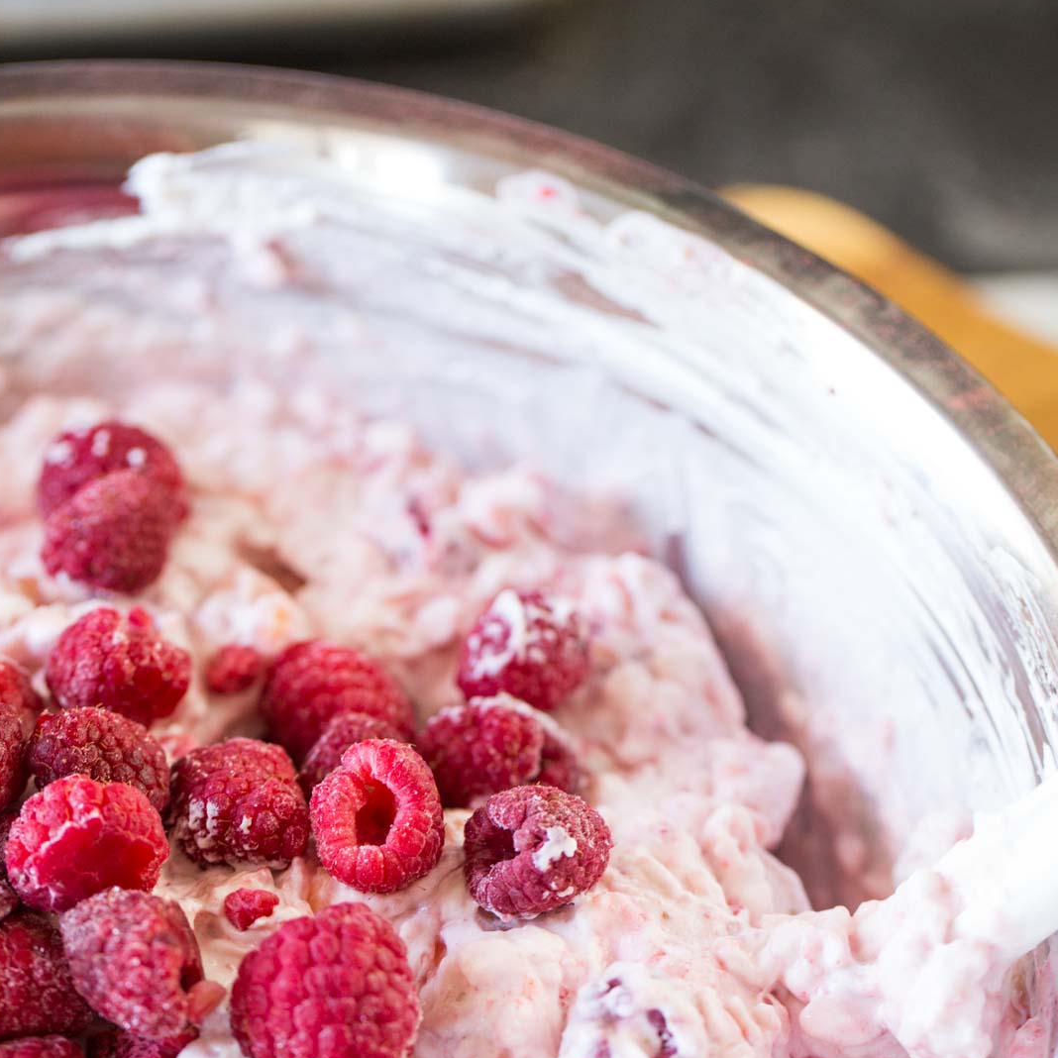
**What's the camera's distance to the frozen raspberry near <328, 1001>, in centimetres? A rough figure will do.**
30 centimetres

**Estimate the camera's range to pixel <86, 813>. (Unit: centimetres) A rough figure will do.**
31 centimetres

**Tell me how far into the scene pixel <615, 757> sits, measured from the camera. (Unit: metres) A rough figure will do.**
0.36 metres

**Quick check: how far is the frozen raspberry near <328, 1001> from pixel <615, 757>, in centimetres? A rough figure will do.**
8 centimetres

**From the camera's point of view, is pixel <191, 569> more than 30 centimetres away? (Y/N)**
Y

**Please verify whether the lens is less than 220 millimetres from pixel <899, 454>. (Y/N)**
N

